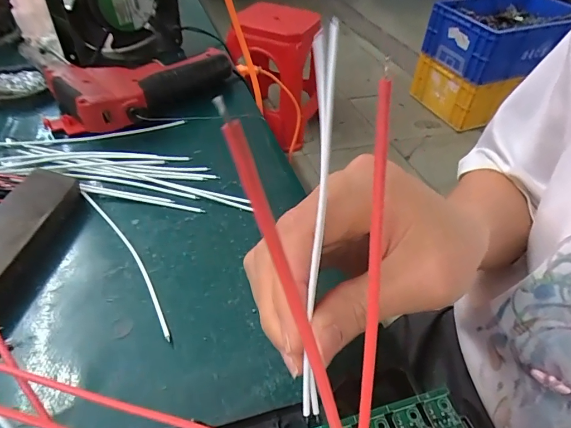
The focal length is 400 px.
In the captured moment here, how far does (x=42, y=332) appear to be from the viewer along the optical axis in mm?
200

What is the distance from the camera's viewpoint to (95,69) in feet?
1.133

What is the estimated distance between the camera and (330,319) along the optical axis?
0.454ft

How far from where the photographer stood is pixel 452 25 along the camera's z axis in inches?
65.17

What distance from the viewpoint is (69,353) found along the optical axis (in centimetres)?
19.4

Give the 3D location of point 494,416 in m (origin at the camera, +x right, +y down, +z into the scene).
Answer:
(0.127, 0.123, 0.241)

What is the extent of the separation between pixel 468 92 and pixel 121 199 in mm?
1748

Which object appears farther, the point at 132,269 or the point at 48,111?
the point at 48,111

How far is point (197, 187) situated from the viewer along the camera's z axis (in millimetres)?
283

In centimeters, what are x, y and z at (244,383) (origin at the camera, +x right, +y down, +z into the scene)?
(-1.9, 8.0, 18.7)

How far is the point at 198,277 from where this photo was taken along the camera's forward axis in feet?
0.754

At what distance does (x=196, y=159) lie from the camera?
310 mm

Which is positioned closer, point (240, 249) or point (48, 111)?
point (240, 249)

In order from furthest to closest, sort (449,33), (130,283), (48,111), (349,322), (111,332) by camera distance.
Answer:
(449,33)
(48,111)
(130,283)
(111,332)
(349,322)

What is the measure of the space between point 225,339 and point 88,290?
83 millimetres

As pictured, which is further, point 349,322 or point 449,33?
point 449,33

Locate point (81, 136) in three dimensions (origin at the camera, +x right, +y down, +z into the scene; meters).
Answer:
(-0.166, -0.063, 0.323)

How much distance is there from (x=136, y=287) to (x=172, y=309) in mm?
26

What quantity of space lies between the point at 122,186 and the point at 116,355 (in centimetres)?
12.9

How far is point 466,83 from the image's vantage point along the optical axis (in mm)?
1700

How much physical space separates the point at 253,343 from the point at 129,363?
6.0cm

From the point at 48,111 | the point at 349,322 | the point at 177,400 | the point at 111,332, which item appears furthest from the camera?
the point at 48,111

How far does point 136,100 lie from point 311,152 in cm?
128.1
